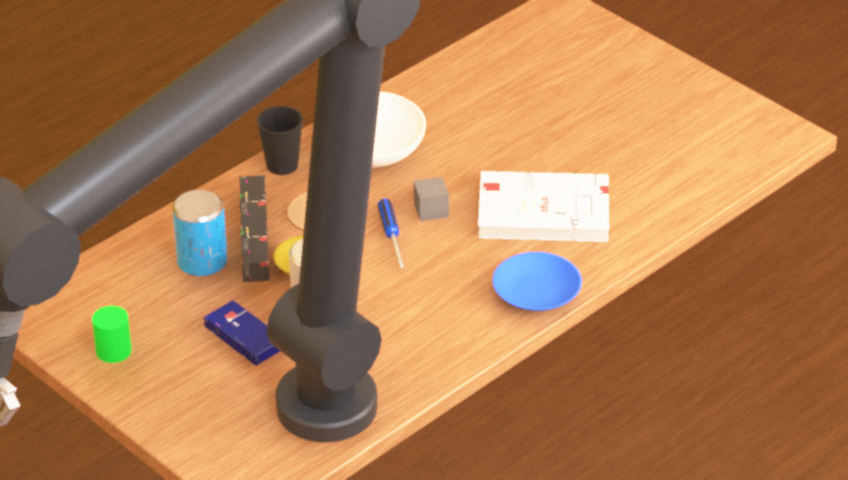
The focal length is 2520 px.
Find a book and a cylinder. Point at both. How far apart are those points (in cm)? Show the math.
Book: pixel (544, 206), depth ≈ 376.9 cm
Cylinder: pixel (111, 334), depth ≈ 350.8 cm
Gap across the image ≈ 64.2 cm
Depth gap = 376.9 − 350.8 = 26.1 cm
Straight-line distance = √(gap across the image² + depth gap²) = √(64.2² + 26.1²) = 69.3 cm
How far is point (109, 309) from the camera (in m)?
3.534
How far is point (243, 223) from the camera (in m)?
3.721
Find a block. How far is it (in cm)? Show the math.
Position in the image: (431, 199)
Edges: (428, 179), (434, 219)
Span in pixels = √((434 − 428)² + (219 − 179)²) = 40 px
Physical span ≈ 6.0 cm
Distance = focal length × physical span / span in pixels = 2520 × 6.0 / 40 = 378.0 cm
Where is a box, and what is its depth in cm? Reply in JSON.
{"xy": [241, 332], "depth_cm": 356.0}
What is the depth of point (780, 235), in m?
5.236
